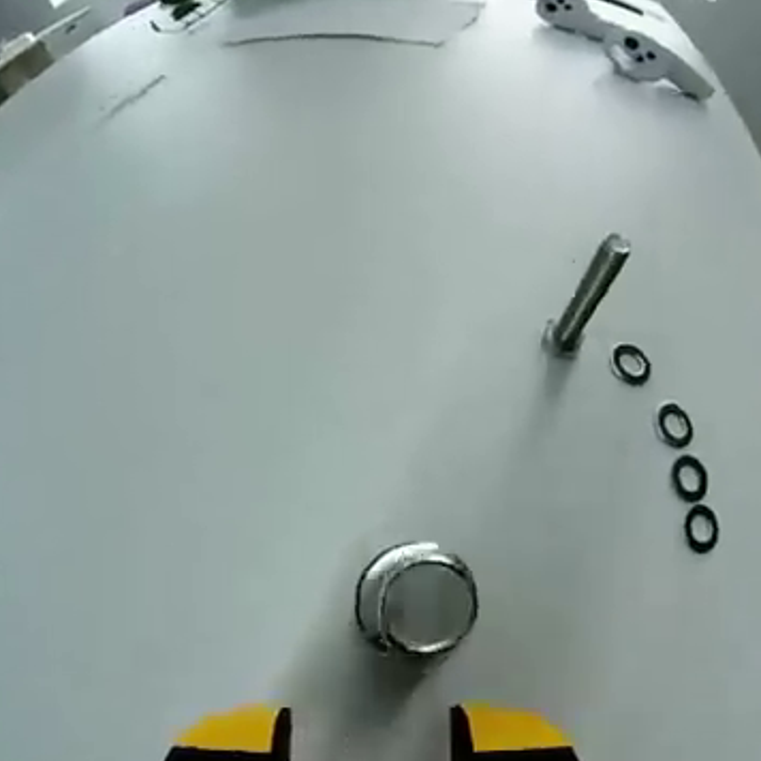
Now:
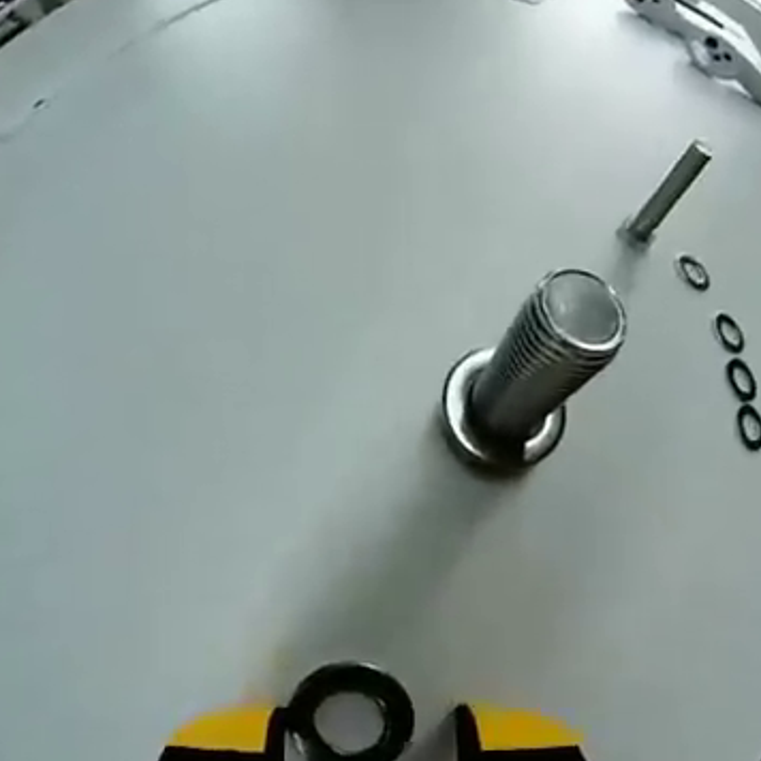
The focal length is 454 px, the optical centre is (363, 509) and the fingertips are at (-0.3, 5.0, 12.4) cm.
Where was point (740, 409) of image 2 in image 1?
[689, 511]
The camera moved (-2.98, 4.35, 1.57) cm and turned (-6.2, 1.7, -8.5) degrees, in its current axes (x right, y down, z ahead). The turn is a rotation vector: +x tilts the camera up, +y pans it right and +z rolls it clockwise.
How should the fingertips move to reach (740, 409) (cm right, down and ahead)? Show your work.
In image 1: (689, 511)
Lens distortion: too large to triangulate
Estimated depth ≈ 13.5 cm
Right of the camera ≈ 15.5 cm
Down from the camera ≈ -4.1 cm
From the fingertips = (right, down, depth) - fingertips = (15.5, -4.1, 13.5) - (-0.3, 5.0, 12.4) = (15.8, -9.1, 1.1) cm
Between the fingers? no
